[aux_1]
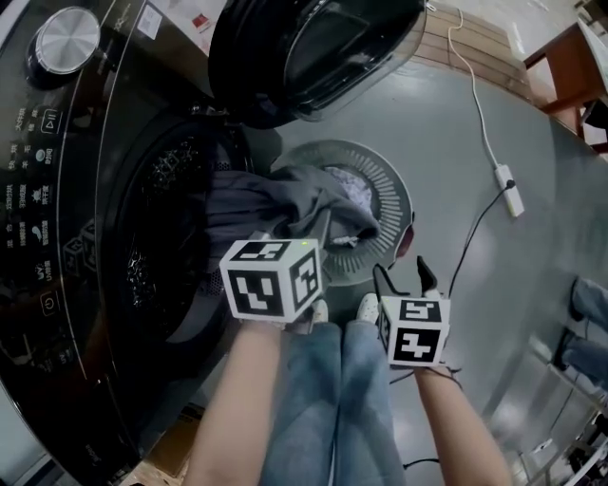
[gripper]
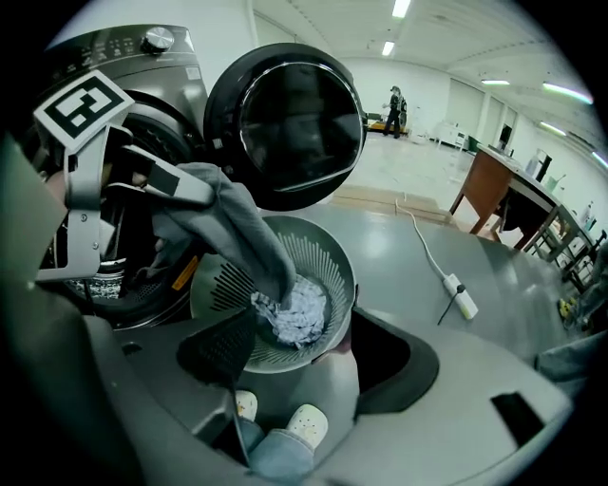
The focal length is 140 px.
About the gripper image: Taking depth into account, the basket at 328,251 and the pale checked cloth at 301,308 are 21.4 cm apart.
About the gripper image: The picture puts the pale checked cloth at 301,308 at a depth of 42.6 cm.
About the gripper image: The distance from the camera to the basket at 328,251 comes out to 34.4 cm.
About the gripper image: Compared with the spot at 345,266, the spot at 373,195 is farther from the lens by 79.0 cm.
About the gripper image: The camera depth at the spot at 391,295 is 45.2 cm.
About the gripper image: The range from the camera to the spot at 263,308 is 43.9 cm.
